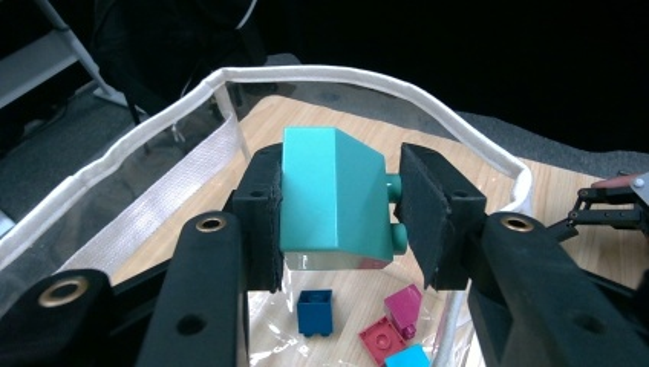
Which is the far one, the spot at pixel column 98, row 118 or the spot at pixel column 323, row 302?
The spot at pixel column 98, row 118

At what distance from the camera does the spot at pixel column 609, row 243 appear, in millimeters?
331 mm

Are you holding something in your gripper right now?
Yes, a teal block.

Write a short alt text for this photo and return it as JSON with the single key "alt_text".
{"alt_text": "A black gripper holding a toy block above a table with more blocks and a clear bag with white trim"}

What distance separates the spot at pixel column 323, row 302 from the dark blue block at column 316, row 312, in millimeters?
12 mm

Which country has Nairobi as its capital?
Kenya

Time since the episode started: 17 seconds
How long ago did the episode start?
17 seconds ago

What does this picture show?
Black gripper fingers hold a teal toy block over a light wooden table, where a few colourful blocks lie near a clear container with white edging.

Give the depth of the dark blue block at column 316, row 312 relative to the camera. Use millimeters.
303 mm

